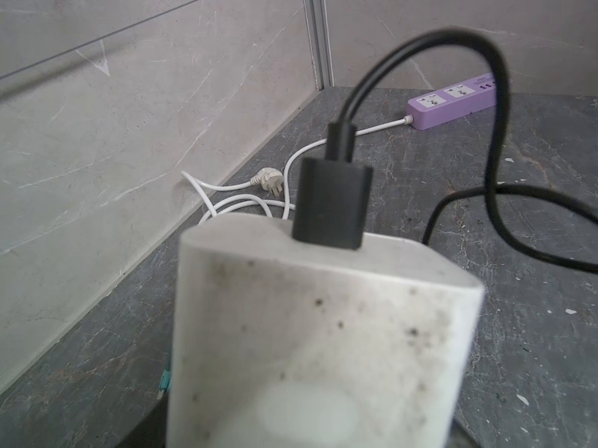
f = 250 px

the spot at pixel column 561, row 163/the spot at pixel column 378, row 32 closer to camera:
the spot at pixel column 561, row 163
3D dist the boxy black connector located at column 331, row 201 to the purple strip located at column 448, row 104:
17.5 inches
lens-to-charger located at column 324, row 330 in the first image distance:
1.7 inches
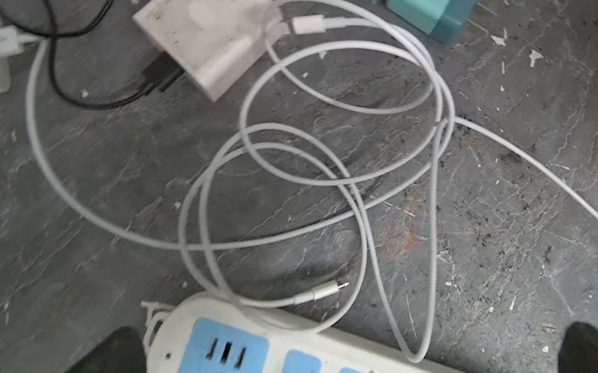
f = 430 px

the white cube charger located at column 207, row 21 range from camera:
8.6 inches
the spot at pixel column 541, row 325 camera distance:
8.9 inches
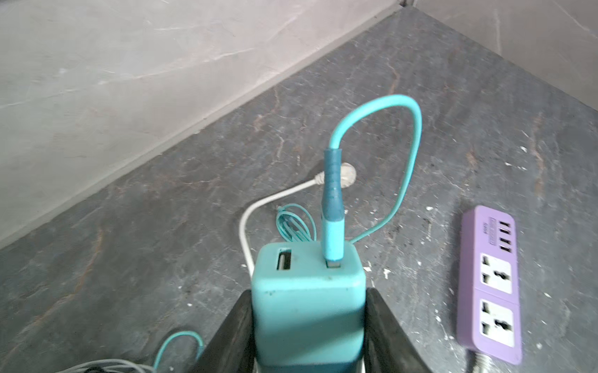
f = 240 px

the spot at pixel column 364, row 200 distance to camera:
13.6 inches
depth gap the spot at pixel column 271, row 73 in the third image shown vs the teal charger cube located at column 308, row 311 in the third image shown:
15.1 inches
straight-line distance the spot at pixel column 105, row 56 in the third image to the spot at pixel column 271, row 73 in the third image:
10.2 inches
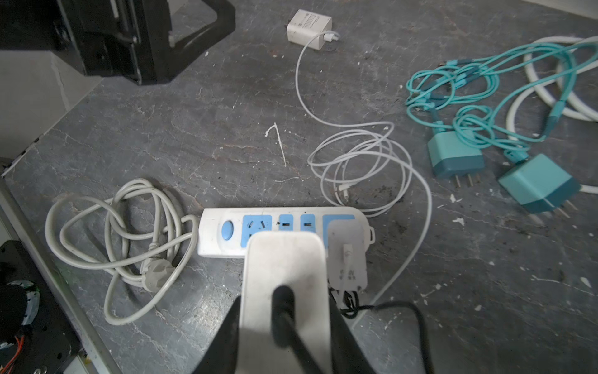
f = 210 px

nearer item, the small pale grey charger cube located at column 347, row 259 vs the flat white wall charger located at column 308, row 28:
the small pale grey charger cube
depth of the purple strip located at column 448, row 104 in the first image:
15.3 inches
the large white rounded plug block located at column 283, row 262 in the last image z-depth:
3.1 inches
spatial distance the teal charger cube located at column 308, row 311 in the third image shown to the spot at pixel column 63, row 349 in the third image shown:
14.2 inches
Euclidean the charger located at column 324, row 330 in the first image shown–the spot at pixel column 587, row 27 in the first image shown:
24.5 inches
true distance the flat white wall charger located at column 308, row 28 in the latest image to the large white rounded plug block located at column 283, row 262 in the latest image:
14.1 inches
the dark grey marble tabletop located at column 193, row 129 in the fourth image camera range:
12.9 inches
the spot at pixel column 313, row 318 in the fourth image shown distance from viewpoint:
2.8 inches
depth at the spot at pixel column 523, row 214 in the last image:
8.9 inches
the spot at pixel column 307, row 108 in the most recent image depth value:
11.7 inches
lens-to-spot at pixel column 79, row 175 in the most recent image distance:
13.1 inches
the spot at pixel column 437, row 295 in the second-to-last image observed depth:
11.5 inches
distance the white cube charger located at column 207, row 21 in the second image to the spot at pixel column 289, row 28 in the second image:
2.0 inches
